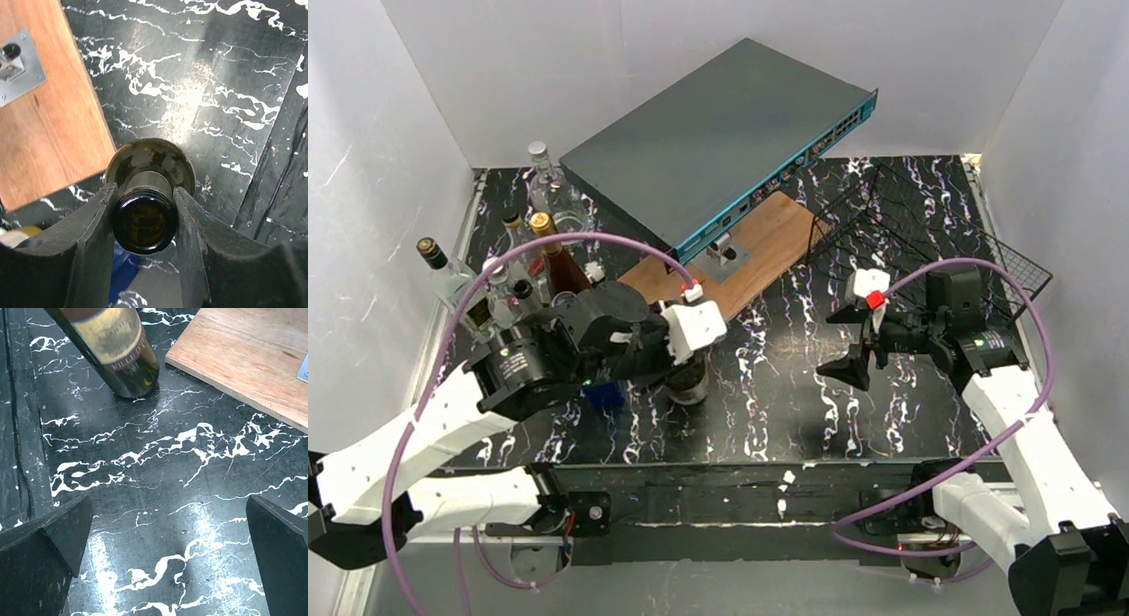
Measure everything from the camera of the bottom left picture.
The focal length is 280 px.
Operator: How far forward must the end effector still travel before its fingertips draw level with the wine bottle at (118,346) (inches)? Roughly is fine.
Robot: 8 inches
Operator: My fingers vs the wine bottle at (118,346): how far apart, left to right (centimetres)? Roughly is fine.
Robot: 5 centimetres to the left
